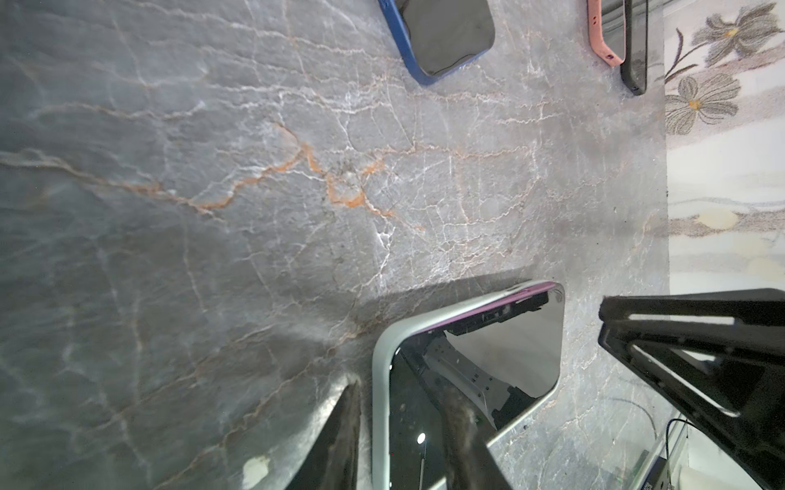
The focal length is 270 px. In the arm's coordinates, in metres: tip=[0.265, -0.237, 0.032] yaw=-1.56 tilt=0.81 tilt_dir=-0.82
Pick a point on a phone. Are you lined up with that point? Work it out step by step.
Phone: at (483, 346)
Going straight down, the gripper lands at: (373, 382)
Error right in the image ≈ 0.067 m
Error up in the image ≈ 0.001 m
Image right, in the arm's axes = (cos(yaw), sin(yaw)) = (cos(-1.56), sin(-1.56)) = (0.011, -1.000)
Image up, in the arm's axes = (-sin(yaw), cos(yaw)) = (1.000, 0.011)
Move = error right × image right + error up × image up = 0.067 × (0.011, -1.000) + 0.001 × (1.000, 0.011) = (0.002, -0.067) m
Target = tip + move = (0.265, -0.237) + (0.002, -0.067) = (0.267, -0.304) m
Distance to move = √(0.002² + (-0.067)²) = 0.067 m
Lined up (within 0.02 m)? 0.067 ≥ 0.02, so no
